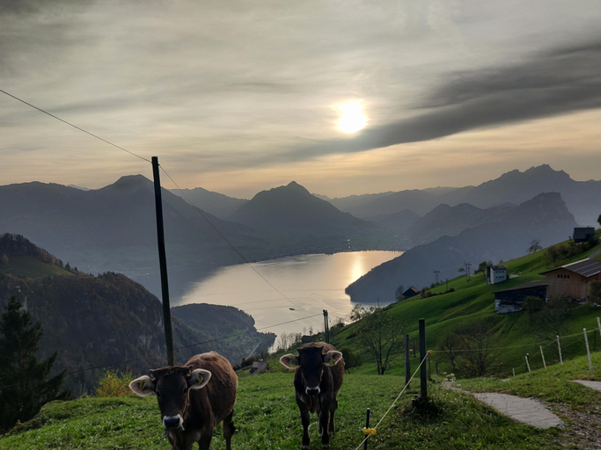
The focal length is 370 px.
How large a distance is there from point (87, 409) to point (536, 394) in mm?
21500

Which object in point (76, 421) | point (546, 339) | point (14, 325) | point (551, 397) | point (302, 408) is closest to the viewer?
point (302, 408)

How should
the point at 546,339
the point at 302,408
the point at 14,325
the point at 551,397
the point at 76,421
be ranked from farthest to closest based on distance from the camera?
the point at 546,339, the point at 14,325, the point at 76,421, the point at 551,397, the point at 302,408

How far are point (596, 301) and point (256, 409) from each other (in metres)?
69.2

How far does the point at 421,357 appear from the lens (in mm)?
12354

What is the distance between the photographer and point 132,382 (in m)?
7.51

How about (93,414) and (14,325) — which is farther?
(14,325)

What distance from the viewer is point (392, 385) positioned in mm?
24271

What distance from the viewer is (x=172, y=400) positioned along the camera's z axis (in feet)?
24.7

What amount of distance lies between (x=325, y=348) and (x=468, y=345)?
5258 cm

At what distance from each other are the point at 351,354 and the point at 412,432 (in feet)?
165

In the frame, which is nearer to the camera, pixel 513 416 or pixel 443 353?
pixel 513 416

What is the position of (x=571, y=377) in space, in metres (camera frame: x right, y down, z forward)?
(13.41, 7.57, 18.25)

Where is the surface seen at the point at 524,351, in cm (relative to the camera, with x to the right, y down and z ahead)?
(3289, 1855, 5418)

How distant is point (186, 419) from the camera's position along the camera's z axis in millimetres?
8263

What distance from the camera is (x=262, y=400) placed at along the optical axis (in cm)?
1840

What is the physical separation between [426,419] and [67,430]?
1360cm

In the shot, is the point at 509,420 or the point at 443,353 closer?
the point at 509,420

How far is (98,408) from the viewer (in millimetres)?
20354

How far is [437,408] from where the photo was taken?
36.3 ft

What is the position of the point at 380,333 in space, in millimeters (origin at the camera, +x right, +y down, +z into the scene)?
(13347, 18126, 61868)

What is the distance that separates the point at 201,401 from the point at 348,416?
7.03 meters

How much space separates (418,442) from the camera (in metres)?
9.65
